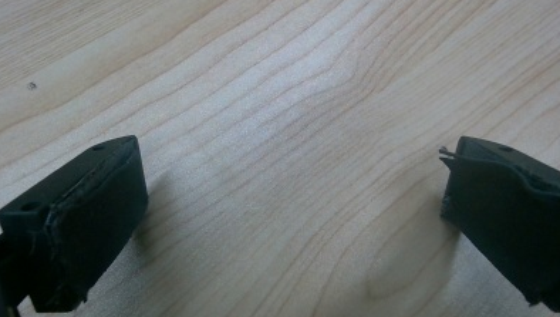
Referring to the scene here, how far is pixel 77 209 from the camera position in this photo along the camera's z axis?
5.9cm

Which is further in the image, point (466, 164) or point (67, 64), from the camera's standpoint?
point (67, 64)

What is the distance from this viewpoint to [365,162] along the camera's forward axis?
0.105 meters

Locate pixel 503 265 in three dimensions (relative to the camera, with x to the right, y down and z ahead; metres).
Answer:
(0.052, 0.025, 0.072)

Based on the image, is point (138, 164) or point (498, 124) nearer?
point (138, 164)

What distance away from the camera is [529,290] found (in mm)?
67

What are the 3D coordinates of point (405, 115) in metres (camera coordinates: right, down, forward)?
(0.045, -0.015, 0.112)

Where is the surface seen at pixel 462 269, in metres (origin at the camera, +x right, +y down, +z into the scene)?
(0.055, 0.034, 0.095)

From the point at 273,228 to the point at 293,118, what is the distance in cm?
3.9

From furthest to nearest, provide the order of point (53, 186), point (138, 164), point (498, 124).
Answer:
point (498, 124) → point (138, 164) → point (53, 186)

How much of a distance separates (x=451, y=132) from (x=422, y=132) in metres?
0.010

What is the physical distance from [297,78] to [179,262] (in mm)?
75

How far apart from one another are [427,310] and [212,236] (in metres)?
0.067

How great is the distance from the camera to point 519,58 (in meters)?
0.123

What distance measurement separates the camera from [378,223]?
9.8cm

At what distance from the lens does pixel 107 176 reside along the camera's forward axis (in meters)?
0.069

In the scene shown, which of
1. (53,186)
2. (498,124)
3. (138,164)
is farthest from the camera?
(498,124)

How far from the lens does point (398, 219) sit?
0.325ft

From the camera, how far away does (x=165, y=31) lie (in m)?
0.121

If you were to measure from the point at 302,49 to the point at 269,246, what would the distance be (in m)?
0.076

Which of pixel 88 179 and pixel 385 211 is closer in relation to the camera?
pixel 88 179

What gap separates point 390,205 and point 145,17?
119 millimetres

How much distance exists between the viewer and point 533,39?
126 mm
